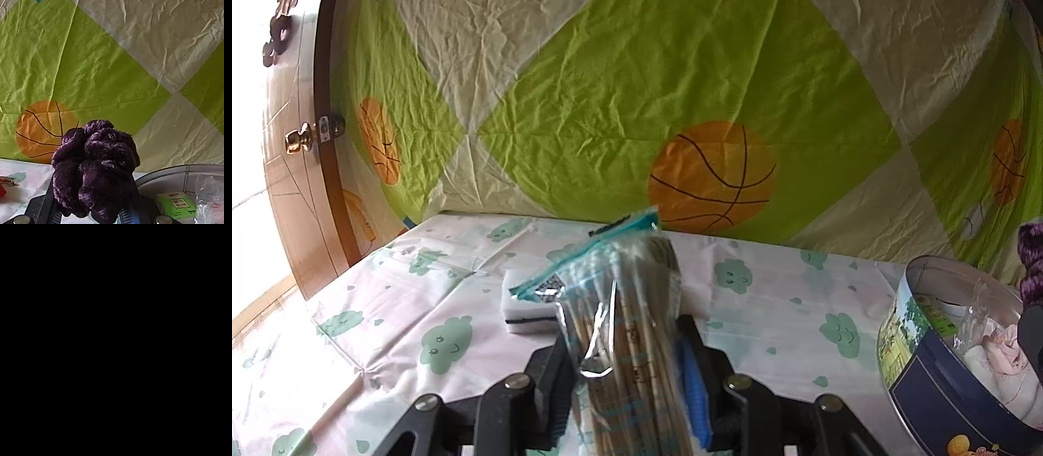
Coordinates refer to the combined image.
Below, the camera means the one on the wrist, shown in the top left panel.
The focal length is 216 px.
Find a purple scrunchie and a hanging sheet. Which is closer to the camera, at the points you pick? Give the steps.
Purple scrunchie: pixel (95, 166), depth ~ 10.1 cm
Hanging sheet: pixel (106, 40), depth ~ 37.2 cm
Compare the depths: 10.1 < 37.2
Closer: purple scrunchie
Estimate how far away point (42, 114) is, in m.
0.431
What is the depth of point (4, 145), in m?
0.476
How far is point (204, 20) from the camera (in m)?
0.334
